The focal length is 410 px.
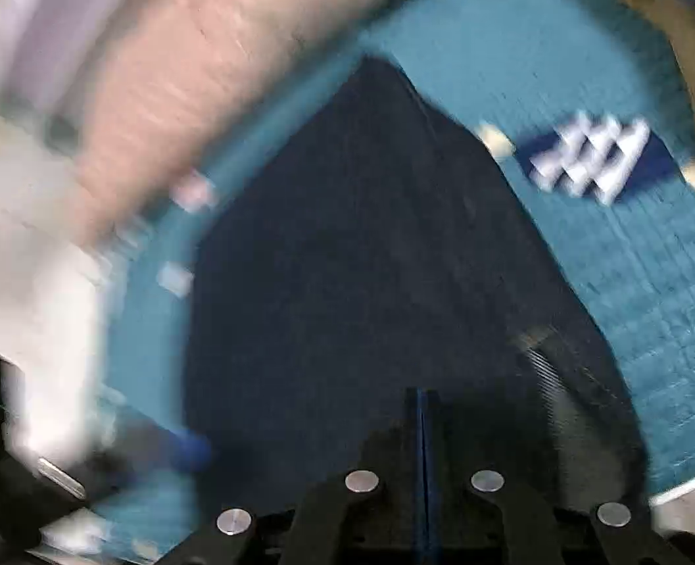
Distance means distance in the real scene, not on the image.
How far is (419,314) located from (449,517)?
0.169 meters

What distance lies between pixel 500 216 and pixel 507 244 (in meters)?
0.023

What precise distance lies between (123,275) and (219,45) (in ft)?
1.603

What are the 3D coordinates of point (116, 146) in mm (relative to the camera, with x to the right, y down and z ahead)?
(-411, -235, 596)

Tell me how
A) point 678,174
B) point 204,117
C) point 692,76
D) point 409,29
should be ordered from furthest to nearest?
1. point 204,117
2. point 409,29
3. point 678,174
4. point 692,76

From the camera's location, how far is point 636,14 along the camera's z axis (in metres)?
0.235

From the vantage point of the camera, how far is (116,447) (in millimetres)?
145

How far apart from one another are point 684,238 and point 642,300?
4.6 centimetres

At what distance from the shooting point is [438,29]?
1.312 feet

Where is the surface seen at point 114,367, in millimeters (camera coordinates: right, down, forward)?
(-416, 141, 619)

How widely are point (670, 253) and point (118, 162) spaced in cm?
74.9

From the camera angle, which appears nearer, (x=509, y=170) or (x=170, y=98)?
(x=509, y=170)

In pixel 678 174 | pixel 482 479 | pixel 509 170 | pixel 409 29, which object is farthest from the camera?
pixel 409 29

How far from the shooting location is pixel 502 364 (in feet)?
0.632

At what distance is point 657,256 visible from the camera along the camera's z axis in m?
0.177

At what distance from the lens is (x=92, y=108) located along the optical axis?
628 mm

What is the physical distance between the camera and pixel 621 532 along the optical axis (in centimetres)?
5.0

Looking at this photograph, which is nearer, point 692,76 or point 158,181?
point 692,76

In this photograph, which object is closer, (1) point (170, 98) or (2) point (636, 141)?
(2) point (636, 141)

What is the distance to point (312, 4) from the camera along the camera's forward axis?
0.435m

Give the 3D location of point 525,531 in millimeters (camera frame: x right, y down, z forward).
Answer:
(29, 44, 56)

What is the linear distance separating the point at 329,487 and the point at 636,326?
7.34 inches

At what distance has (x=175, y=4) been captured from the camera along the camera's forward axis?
507mm
